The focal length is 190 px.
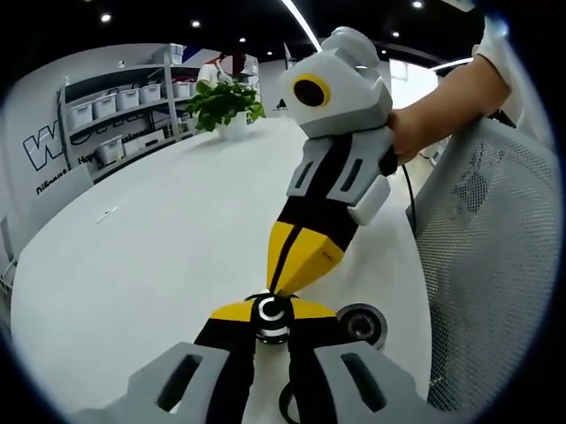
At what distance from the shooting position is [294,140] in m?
0.647

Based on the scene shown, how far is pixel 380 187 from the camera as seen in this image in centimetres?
9.8

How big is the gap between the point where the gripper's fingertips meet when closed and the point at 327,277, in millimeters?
62

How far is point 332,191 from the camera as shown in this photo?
11.4 cm

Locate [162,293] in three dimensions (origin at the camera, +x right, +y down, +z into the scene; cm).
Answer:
(-11.9, 7.9, 15.1)

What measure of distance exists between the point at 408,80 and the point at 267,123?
5070mm

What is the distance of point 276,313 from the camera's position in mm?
119

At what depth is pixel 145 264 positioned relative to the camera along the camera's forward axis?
0.185m

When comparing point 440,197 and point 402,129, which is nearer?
point 402,129

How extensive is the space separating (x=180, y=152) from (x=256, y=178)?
58.6cm

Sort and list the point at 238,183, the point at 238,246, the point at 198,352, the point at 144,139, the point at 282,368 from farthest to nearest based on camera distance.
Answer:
the point at 144,139
the point at 238,183
the point at 238,246
the point at 282,368
the point at 198,352

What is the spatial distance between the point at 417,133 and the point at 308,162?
0.117 m

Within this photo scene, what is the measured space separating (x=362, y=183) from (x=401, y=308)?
0.116 metres

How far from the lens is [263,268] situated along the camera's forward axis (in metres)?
0.178

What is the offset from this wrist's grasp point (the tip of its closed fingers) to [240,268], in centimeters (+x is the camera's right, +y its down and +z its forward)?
(-4.2, -0.5, 6.4)

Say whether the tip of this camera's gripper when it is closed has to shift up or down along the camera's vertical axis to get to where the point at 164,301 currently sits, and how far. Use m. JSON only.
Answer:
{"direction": "down", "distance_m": 0.025}

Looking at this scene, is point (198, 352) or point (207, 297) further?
point (207, 297)

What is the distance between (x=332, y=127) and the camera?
0.130 meters

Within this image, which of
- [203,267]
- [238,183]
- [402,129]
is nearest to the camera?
[402,129]

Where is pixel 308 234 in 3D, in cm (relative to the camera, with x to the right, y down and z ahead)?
(1.7, 1.1, 11.0)

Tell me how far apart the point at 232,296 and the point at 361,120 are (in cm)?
17.4

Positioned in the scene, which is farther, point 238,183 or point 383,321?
point 238,183

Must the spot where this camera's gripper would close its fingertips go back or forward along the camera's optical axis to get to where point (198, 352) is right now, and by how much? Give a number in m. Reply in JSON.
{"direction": "back", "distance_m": 0.066}

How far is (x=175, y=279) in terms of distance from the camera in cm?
16.7

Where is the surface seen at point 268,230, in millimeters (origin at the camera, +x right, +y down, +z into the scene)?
(-14, 18, 227)

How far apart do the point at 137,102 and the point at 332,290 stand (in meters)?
2.448

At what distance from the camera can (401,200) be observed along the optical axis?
26.2 centimetres
